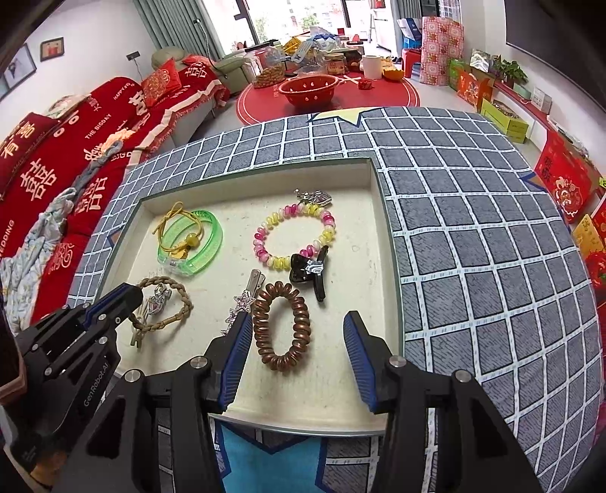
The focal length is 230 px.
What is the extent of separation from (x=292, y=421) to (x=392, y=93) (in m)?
0.842

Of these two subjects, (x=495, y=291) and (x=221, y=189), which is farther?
(x=221, y=189)

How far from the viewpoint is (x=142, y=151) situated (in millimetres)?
893

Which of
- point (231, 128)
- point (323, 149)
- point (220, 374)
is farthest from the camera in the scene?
point (231, 128)

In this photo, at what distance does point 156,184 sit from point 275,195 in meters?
0.247

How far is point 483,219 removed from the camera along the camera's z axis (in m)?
0.169

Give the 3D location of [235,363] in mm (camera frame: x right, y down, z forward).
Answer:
(-25, 42, 86)

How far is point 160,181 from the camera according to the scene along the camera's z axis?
33.2 centimetres

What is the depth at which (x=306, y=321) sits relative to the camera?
0.150 meters

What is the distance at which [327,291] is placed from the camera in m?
0.170

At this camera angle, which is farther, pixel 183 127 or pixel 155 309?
pixel 183 127

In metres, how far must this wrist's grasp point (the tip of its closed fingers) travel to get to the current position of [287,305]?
0.042

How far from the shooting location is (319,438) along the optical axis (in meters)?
0.119

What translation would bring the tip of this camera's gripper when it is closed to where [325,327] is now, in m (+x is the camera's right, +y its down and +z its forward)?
(0.019, 0.011, 0.028)

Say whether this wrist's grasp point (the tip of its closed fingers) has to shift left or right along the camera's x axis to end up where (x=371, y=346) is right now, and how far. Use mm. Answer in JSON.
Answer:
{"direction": "right", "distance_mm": 30}

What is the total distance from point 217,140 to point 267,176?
21.5 cm

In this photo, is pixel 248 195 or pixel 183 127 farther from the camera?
pixel 183 127

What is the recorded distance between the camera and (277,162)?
27.0cm

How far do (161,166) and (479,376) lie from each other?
0.534m

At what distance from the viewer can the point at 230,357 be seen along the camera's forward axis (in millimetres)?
83

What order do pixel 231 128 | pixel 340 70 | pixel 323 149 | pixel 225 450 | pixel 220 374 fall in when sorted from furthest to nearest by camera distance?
pixel 231 128
pixel 340 70
pixel 323 149
pixel 225 450
pixel 220 374

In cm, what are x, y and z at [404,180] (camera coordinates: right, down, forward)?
(11.1, -8.1, 21.2)

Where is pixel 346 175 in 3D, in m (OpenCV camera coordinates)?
(0.046, -0.079, 0.205)

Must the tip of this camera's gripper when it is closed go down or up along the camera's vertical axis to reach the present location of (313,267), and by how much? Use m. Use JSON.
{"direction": "up", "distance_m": 0.031}

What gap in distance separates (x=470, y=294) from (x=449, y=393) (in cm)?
11.6

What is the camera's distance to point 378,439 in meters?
0.110

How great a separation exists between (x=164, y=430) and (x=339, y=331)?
6.87 inches
